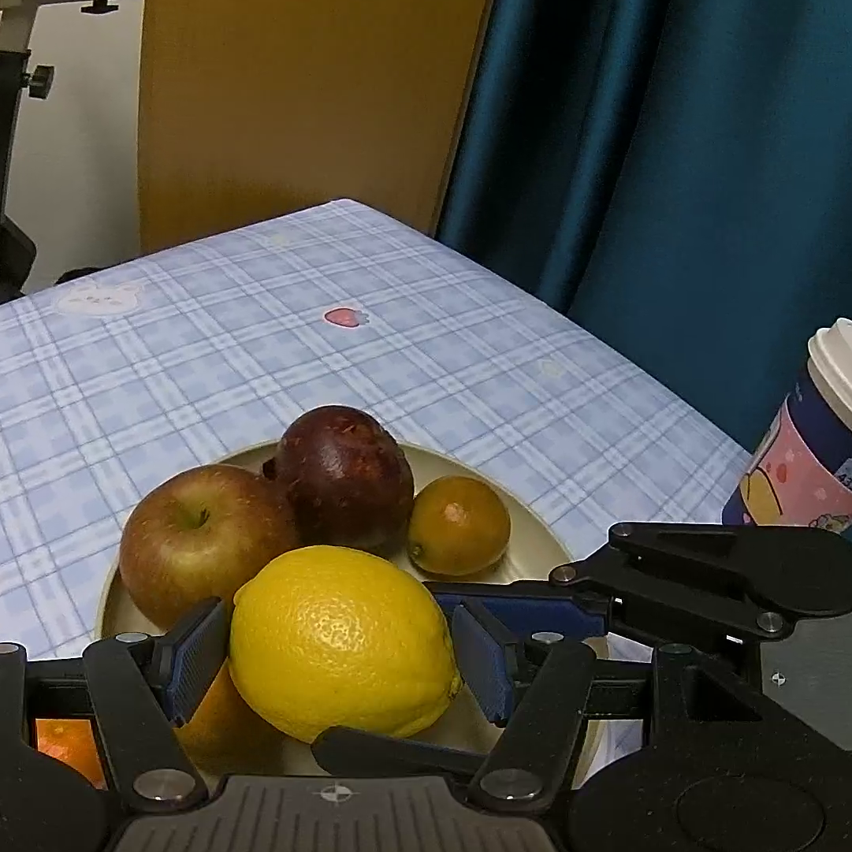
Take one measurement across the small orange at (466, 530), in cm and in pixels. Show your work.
Actual size ≈ 4.2 cm
Endpoints: (411, 516), (509, 541)
Size in pixels = √((509 - 411)² + (541 - 516)²) = 101 px
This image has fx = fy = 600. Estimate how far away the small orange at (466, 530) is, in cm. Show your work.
Distance from the camera = focal length · actual size / size in pixels = 600 · 4.2 / 101 = 25.0 cm
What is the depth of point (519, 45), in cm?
44.2
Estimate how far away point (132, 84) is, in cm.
89.5
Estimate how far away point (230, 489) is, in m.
0.196
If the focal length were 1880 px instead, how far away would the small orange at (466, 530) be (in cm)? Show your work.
Distance from the camera = focal length · actual size / size in pixels = 1880 · 4.2 / 101 = 78.2 cm
